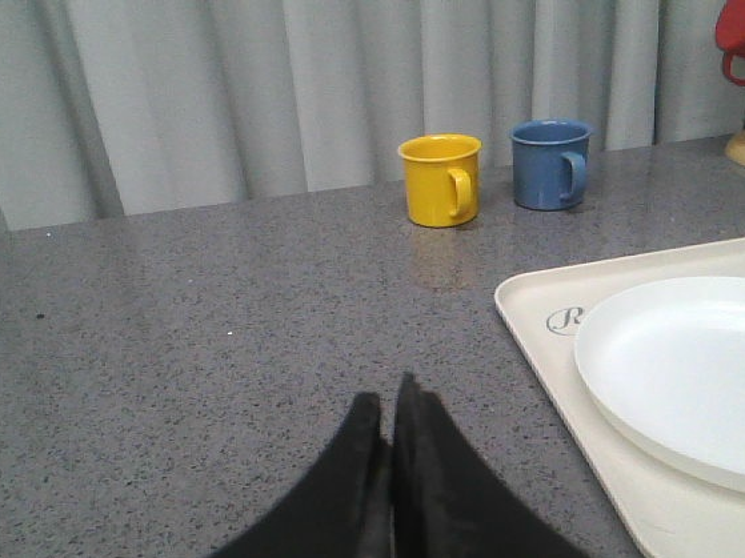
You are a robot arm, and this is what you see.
Input: How much jaw opening does the blue mug near column 551, row 147 require? Use centimetres. Reply in plain English.
Output: The width of the blue mug near column 551, row 147 is 7.0 cm.
Input: In terms of distance to the camera, which is greater: the blue mug near column 551, row 147 or the round white plate? Reply in plain English.
Output: Between the blue mug near column 551, row 147 and the round white plate, the one lying at greater depth is the blue mug.
Input: Estimate how far the blue mug near column 551, row 147 lies from the tray near column 720, row 540 in the physical scene. Use centimetres. Reply in plain English.
Output: From the tray near column 720, row 540 to the blue mug near column 551, row 147 it is 38.4 cm.
